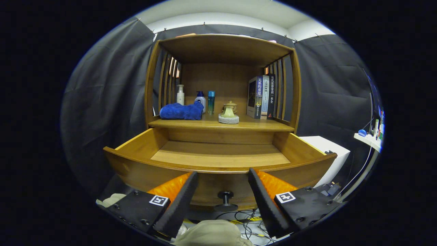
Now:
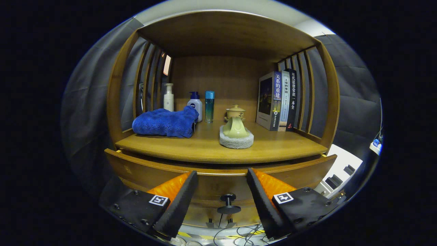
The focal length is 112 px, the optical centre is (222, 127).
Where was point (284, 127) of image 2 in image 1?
[265, 116]
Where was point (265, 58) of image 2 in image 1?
[253, 64]
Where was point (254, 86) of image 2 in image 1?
[244, 87]
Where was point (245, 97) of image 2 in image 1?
[238, 95]
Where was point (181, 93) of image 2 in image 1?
[189, 92]
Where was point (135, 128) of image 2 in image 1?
[163, 114]
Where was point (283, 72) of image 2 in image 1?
[264, 76]
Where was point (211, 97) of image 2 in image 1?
[212, 95]
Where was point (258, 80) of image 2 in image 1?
[247, 82]
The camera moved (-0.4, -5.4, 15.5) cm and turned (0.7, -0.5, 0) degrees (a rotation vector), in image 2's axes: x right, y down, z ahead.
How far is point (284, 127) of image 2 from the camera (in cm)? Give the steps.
Match in image 1: (265, 116)
Lens distortion: too large to triangulate
Depth by eye ≈ 33.9 cm
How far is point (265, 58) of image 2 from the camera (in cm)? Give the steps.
Match in image 1: (253, 64)
Lens distortion: too large to triangulate
Depth by eye ≈ 38.3 cm
